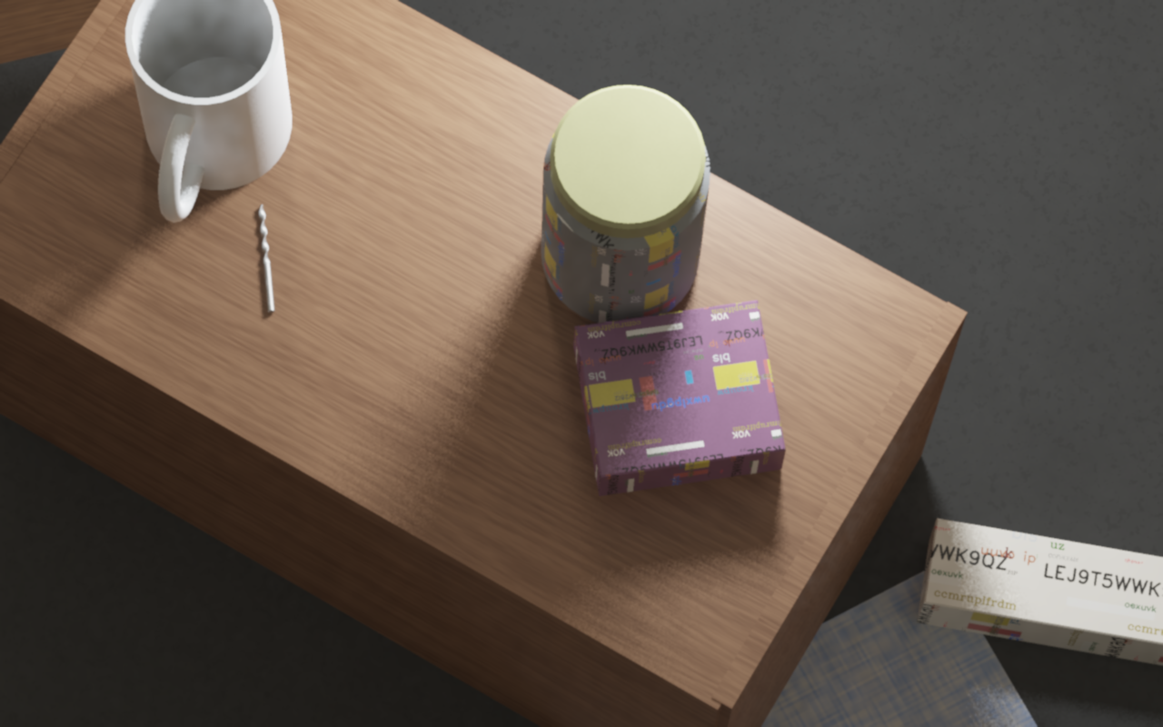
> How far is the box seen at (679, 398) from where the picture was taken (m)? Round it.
1.8 m
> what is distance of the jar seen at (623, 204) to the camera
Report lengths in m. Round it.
1.7 m
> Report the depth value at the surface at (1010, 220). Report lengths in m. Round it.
2.1 m
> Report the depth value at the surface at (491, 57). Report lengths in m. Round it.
1.9 m
